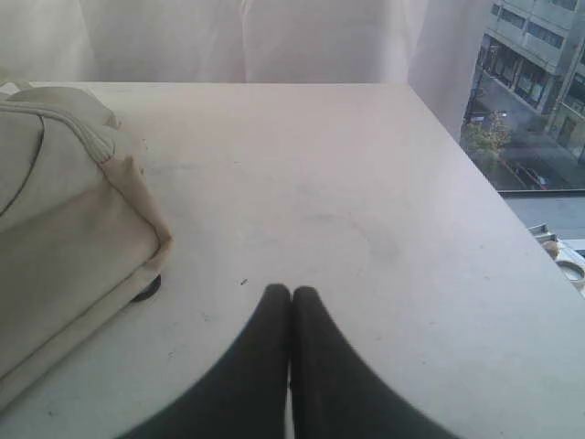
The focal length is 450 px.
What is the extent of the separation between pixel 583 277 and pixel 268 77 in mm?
1068

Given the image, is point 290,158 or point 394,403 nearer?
point 394,403

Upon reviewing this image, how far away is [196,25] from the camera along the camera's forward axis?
722 mm

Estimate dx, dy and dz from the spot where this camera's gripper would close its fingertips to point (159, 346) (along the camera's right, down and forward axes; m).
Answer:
(-0.086, 0.064, 0.179)

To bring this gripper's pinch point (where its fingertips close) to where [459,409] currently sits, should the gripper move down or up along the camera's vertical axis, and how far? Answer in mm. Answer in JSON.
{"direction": "down", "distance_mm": 92}

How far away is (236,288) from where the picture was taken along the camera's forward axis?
13.57 inches

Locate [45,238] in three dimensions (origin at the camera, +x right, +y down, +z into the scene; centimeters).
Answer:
(-15.5, 2.4, 28.7)

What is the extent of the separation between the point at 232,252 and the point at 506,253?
0.234m

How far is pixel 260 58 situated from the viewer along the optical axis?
0.766 meters

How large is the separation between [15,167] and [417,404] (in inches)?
10.65

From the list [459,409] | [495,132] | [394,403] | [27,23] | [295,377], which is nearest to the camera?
[394,403]

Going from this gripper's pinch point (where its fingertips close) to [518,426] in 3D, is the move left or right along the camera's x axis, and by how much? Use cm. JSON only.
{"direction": "right", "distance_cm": 13.1}

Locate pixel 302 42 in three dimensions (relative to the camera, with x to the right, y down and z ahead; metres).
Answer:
(0.018, -0.266, 0.763)

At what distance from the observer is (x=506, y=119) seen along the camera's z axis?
2.301 meters

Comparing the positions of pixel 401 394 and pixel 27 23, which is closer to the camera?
pixel 401 394

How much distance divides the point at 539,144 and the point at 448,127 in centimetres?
149.3

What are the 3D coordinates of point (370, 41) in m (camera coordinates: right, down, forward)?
(0.137, -0.273, 0.779)

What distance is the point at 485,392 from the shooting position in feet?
0.913

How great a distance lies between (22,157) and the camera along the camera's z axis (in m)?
0.264

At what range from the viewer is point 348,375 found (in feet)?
0.253

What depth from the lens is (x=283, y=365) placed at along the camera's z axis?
88mm

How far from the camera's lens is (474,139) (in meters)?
2.122

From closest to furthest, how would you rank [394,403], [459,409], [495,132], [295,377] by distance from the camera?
[394,403]
[295,377]
[459,409]
[495,132]

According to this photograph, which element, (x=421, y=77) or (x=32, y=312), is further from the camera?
(x=421, y=77)

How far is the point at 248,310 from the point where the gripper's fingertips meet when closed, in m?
0.215

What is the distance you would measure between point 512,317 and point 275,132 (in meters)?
0.346

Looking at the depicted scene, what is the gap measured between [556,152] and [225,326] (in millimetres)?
2159
